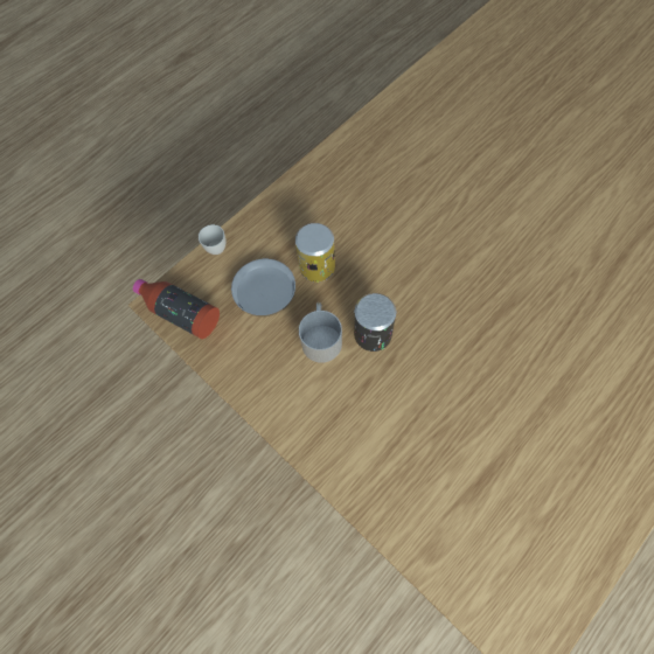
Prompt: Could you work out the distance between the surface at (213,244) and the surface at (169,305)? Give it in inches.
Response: approximately 7.6in

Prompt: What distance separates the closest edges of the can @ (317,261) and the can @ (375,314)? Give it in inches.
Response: approximately 4.6in

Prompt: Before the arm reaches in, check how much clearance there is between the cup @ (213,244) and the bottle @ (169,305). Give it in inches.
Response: approximately 4.0in

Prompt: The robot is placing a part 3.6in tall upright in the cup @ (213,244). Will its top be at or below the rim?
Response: no

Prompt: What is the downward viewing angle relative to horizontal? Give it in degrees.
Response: approximately 66 degrees

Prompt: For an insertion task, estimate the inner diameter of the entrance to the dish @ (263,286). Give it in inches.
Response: approximately 4.9in

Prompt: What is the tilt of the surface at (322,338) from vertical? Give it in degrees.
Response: approximately 90 degrees

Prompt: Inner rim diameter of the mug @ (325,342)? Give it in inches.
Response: approximately 3.0in

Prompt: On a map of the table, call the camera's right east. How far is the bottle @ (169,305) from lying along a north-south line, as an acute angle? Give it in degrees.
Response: approximately 56 degrees

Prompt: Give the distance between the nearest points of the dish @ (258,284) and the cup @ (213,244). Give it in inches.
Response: approximately 2.5in

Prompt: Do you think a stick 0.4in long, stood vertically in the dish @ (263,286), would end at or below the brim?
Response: yes

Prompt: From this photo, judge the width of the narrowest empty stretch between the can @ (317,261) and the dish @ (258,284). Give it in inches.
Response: approximately 0.8in

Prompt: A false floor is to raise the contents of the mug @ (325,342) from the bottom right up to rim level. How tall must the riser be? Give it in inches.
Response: approximately 2.4in

